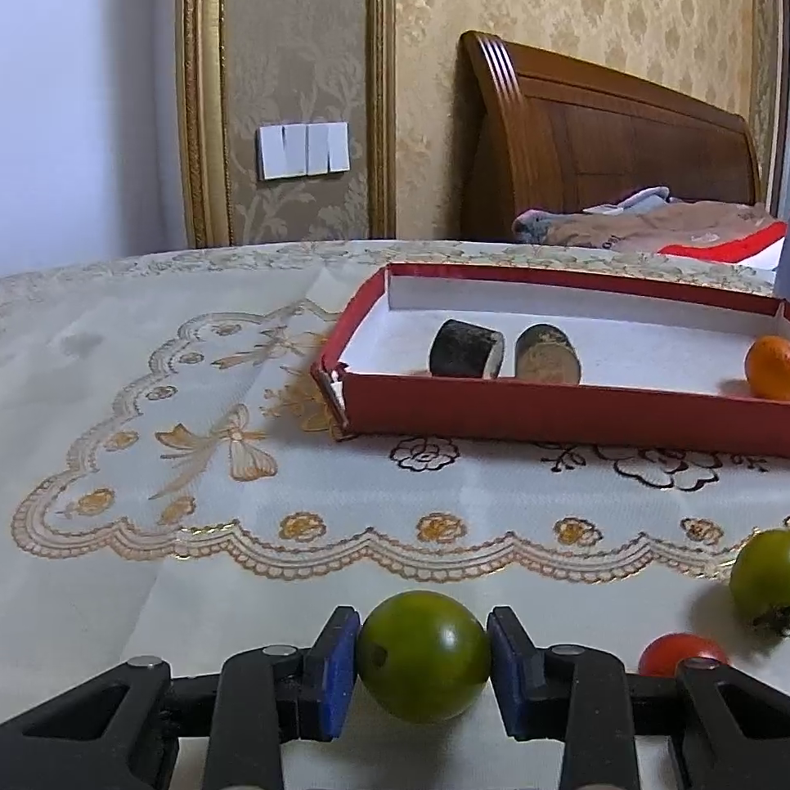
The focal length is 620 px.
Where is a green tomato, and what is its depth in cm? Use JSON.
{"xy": [425, 655], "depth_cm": 13.5}
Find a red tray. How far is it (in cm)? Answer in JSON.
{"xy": [626, 418], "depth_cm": 27.4}
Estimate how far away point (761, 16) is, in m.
1.959
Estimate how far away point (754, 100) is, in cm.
222.6
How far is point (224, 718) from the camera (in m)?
0.078
